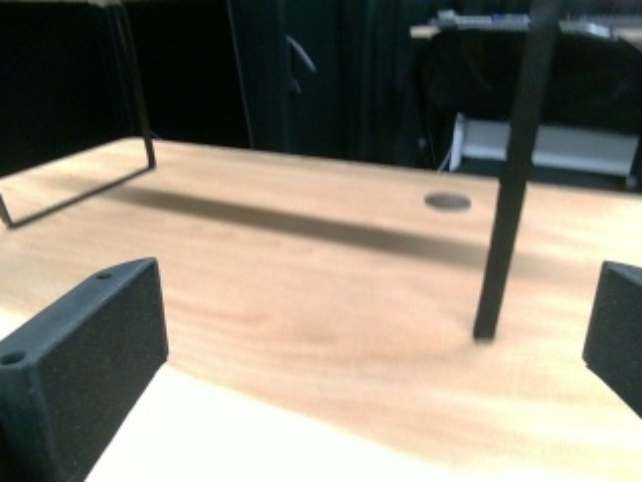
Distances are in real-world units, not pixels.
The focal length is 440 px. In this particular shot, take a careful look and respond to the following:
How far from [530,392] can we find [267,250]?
0.817 ft

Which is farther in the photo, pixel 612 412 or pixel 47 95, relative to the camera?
pixel 47 95

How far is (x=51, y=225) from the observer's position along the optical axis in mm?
466

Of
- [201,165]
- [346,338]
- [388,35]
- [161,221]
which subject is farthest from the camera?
[388,35]

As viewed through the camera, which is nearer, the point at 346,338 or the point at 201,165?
the point at 346,338

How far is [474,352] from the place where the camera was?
0.931 ft

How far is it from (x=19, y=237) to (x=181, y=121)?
1.25 meters

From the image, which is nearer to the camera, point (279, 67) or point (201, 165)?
point (201, 165)

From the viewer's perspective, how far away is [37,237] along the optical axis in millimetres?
442

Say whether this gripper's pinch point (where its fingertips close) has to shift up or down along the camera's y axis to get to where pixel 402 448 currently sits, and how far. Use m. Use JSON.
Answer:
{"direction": "down", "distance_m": 0.100}

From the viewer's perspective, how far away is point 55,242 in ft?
1.43

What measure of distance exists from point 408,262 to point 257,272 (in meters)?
0.13

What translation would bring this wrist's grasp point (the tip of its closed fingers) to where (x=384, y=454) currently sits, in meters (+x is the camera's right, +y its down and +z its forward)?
(0.020, 0.102, 0.108)

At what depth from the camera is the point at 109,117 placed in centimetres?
155.0

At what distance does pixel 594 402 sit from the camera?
0.24 m

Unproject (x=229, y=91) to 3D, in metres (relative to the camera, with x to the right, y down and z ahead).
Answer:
(-0.307, -0.505, 1.480)

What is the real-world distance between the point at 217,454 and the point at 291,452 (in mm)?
38

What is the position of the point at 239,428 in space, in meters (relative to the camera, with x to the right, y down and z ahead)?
(-0.044, 0.101, 0.236)

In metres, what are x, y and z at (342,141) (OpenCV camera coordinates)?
(0.116, -0.538, 2.365)

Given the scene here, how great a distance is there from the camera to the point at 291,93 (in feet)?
5.94

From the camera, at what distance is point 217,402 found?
0.25m

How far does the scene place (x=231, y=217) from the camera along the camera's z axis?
0.48 meters

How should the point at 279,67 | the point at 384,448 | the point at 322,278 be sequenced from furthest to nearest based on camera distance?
the point at 279,67 > the point at 322,278 > the point at 384,448

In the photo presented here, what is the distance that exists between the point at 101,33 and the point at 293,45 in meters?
0.68

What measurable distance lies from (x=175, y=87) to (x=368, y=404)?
5.036 ft

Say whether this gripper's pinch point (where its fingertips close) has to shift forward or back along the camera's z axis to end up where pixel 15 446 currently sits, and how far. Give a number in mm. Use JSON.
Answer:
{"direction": "back", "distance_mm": 51}

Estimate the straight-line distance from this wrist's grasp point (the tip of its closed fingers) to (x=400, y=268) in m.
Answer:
0.28
